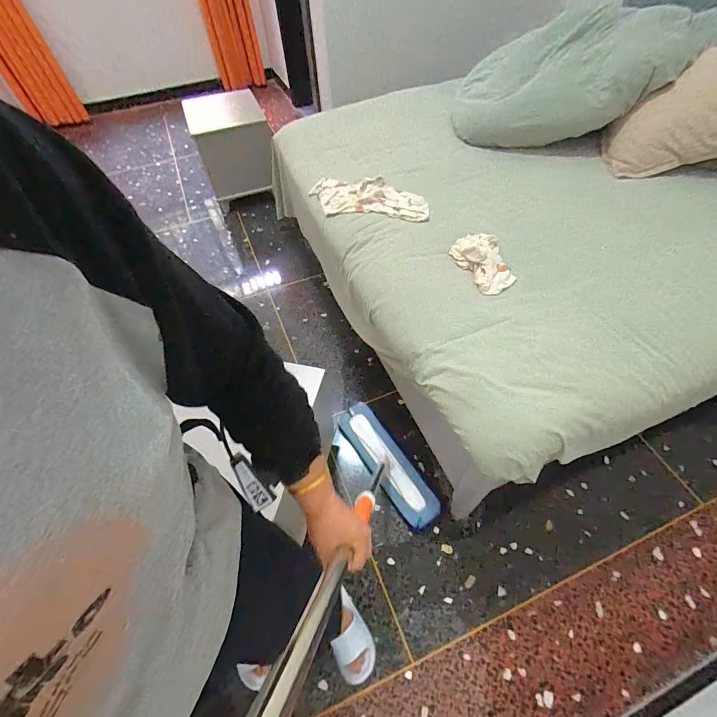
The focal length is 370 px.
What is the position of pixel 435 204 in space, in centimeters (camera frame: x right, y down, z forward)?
(29.1, -58.1, 138.1)

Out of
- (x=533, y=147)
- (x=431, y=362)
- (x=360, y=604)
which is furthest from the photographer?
(x=533, y=147)

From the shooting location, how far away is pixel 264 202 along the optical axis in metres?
1.886

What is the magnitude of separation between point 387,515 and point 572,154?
134.6cm

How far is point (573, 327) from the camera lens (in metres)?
0.885

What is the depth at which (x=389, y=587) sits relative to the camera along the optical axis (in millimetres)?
1027

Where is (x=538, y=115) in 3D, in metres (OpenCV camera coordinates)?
(0.614, -0.831, 1.247)

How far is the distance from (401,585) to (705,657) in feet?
2.460

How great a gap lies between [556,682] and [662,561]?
0.449 m

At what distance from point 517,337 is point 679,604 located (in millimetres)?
859

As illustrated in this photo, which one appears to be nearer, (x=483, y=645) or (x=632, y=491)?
(x=483, y=645)

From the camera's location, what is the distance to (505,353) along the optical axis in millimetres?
836

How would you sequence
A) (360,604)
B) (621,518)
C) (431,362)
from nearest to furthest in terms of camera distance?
(431,362) < (360,604) < (621,518)

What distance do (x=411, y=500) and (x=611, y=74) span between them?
1.507 meters

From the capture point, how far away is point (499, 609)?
986 millimetres

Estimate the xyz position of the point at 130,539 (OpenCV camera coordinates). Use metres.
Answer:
(-0.118, 0.094, 0.188)

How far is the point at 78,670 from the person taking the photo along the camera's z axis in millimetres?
206

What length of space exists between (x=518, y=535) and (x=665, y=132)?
133.4 cm

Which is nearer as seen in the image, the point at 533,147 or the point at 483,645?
the point at 483,645

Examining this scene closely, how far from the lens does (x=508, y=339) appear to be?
0.859 meters

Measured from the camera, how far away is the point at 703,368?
802mm

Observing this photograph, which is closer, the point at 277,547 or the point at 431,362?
the point at 277,547

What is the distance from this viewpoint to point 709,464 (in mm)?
1161
